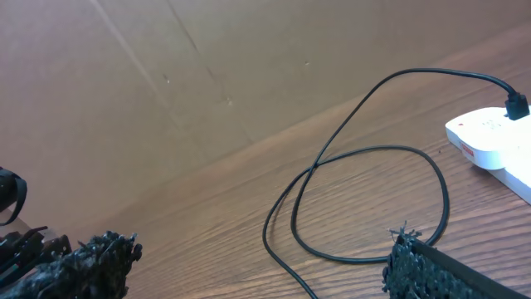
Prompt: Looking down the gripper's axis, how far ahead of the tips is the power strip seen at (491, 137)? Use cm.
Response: 16.2 centimetres

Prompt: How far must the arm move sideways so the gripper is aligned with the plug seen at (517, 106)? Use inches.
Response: Right 8.8 inches

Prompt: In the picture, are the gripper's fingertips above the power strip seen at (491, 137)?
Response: No

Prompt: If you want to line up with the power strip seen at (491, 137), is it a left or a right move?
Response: Right

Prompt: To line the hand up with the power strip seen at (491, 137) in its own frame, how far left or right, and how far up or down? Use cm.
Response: Right 21.4 centimetres, then down 2.3 centimetres

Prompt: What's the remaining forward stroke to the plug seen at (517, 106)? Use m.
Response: 0.160 metres

